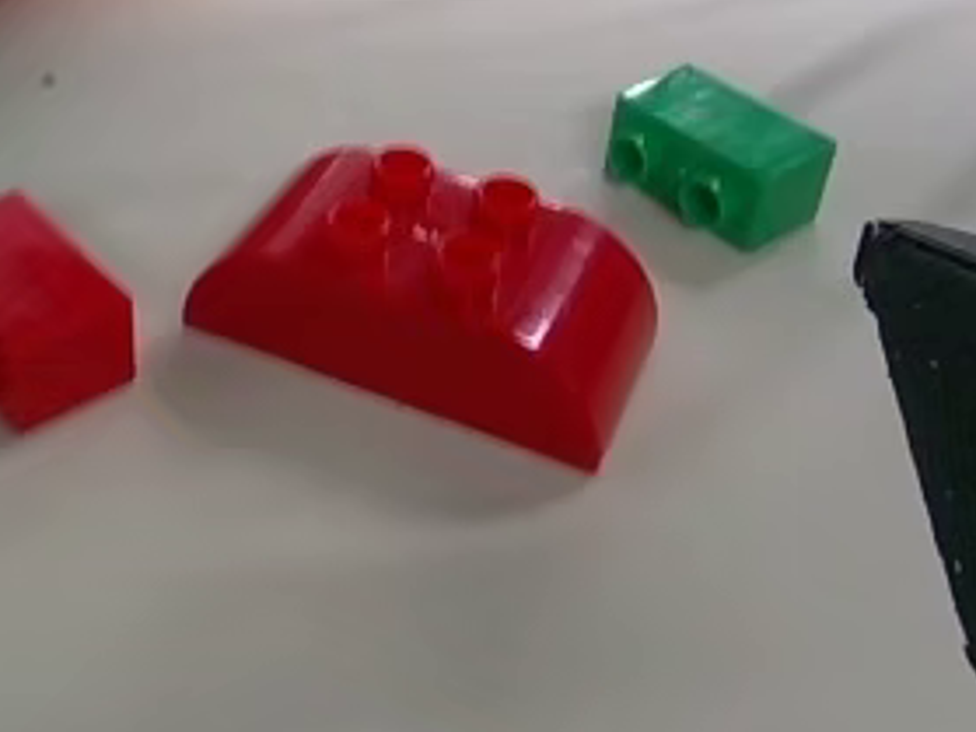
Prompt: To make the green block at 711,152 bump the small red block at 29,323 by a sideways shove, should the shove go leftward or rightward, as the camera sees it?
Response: leftward

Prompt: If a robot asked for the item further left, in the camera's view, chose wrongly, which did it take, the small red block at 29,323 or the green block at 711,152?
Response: the green block

